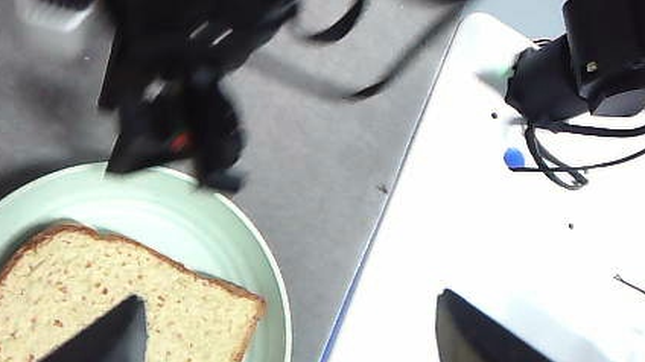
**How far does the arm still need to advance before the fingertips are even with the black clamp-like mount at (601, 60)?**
Approximately 0.33 m.

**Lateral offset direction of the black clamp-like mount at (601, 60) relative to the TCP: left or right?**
Right.

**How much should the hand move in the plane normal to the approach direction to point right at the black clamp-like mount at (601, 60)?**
Right by 0.20 m, down by 0.03 m.

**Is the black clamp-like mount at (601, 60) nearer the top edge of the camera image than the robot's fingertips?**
Yes.

